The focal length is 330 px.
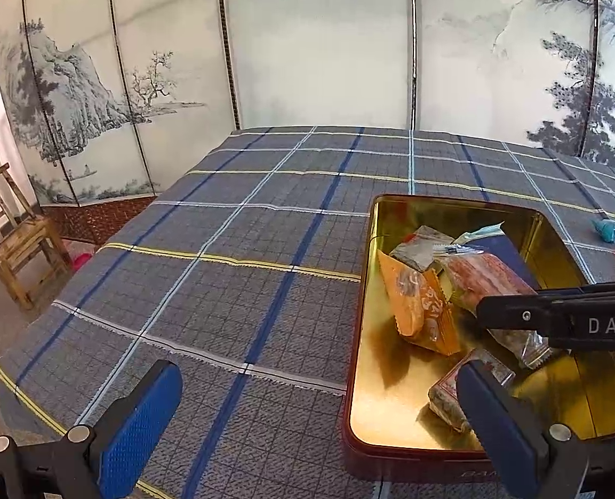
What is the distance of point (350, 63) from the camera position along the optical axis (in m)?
0.735

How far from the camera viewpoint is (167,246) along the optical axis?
0.355 metres

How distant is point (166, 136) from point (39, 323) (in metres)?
0.950

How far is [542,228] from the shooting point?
260 millimetres

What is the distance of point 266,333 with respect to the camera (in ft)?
0.792

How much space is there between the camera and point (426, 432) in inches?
6.48

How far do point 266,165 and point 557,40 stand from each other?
0.789 meters

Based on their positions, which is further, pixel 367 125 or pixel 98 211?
pixel 98 211

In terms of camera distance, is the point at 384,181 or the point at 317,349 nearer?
the point at 317,349

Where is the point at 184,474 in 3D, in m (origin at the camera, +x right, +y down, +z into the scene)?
(-0.075, 0.132, 0.151)

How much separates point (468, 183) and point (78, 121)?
144.3 centimetres

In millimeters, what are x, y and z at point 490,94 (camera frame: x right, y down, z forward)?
(458, -402, 673)

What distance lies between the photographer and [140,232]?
39.0 cm

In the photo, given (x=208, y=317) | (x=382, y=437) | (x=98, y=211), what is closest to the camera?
(x=382, y=437)

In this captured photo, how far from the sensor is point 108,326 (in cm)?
25.6

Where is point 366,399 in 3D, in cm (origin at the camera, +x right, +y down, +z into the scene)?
(3.7, 9.4, 18.8)

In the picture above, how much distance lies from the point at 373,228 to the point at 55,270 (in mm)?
1922

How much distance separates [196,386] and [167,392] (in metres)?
0.125

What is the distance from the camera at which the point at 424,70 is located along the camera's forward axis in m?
0.695

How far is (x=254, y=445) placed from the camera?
0.553 ft

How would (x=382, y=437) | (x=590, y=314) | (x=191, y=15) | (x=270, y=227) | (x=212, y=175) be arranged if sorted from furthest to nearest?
(x=191, y=15) → (x=212, y=175) → (x=270, y=227) → (x=382, y=437) → (x=590, y=314)

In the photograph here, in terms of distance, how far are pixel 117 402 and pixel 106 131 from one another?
1.381 m
